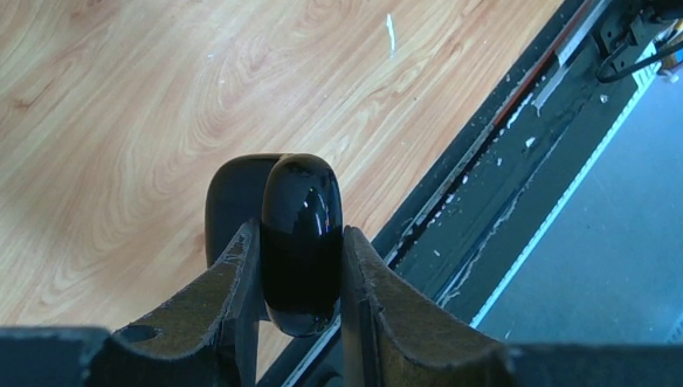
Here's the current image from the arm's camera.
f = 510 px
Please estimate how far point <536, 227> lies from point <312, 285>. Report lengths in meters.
0.444 meters

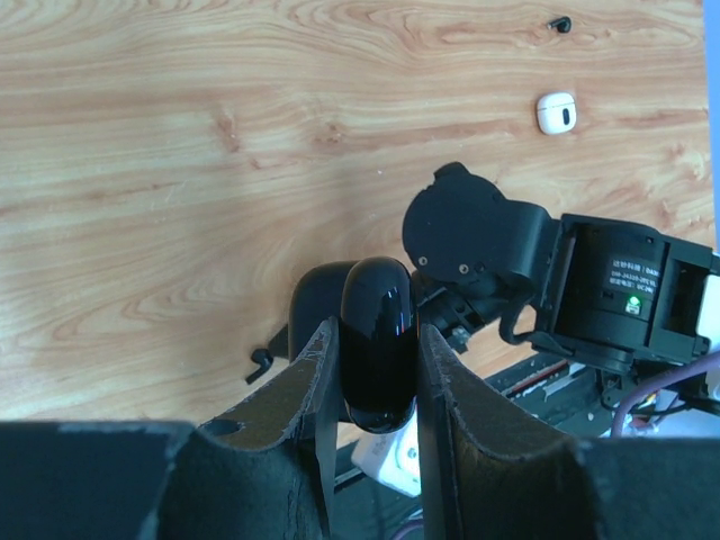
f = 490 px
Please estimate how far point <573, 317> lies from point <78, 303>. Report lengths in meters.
0.317 meters

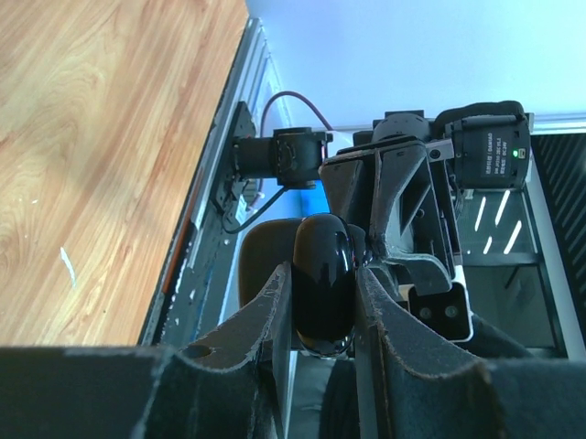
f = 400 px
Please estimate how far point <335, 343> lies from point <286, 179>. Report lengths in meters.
0.459 meters

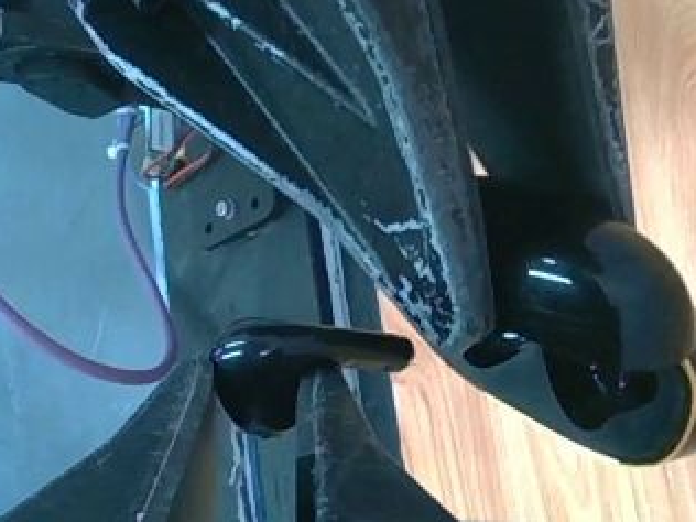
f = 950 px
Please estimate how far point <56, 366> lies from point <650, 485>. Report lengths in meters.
0.429 meters

